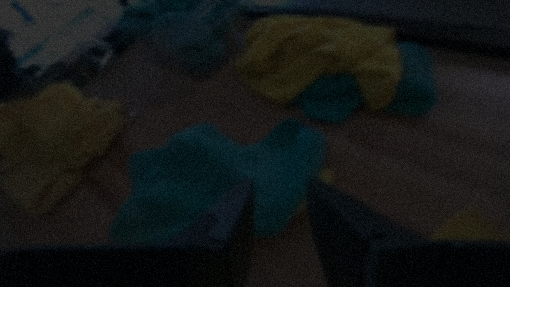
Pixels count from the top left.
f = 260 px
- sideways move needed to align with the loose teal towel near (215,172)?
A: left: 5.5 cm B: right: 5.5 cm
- A: left: 5.5 cm
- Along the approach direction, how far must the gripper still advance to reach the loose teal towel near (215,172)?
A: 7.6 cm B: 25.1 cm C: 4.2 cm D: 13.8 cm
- D: 13.8 cm
